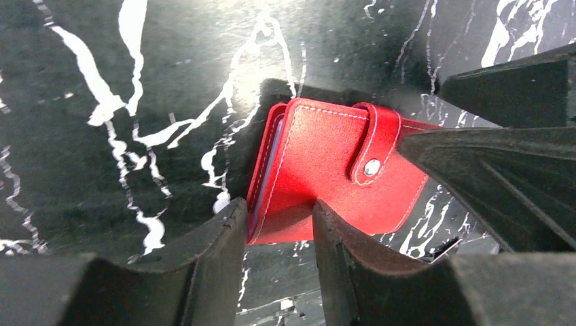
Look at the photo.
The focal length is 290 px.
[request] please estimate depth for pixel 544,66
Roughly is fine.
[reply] 5 inches
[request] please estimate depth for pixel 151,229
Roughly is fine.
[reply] 5 inches
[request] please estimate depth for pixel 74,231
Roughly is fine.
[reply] 5 inches
